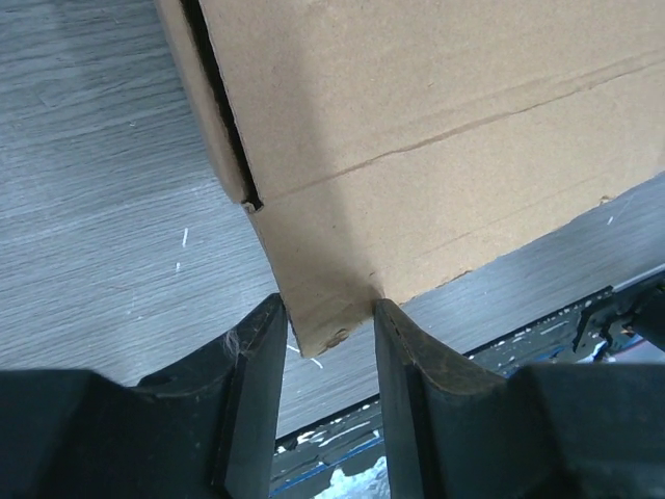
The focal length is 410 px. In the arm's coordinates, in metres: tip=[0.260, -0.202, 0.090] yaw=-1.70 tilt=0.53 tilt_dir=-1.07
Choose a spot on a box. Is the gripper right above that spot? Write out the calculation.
Box: pixel (398, 142)
Where the gripper would land: (327, 297)
Gap right in the image ≈ 0.021 m
Gap up in the image ≈ 0.056 m
Image right, in the arm's axes = (cos(yaw), sin(yaw)) = (cos(-1.70), sin(-1.70)) = (-0.129, -0.992)
Image up, in the arm's axes = (-sin(yaw), cos(yaw)) = (0.992, -0.129)
Move = gap right × image right + gap up × image up = 0.021 × (-0.129, -0.992) + 0.056 × (0.992, -0.129) = (0.053, -0.028) m
Target = tip + move = (0.260, -0.202) + (0.053, -0.028) = (0.313, -0.230) m
Length of the move = √(0.053² + (-0.028)²) = 0.060 m
Lined up (within 0.02 m)? 0.060 ≥ 0.02, so no
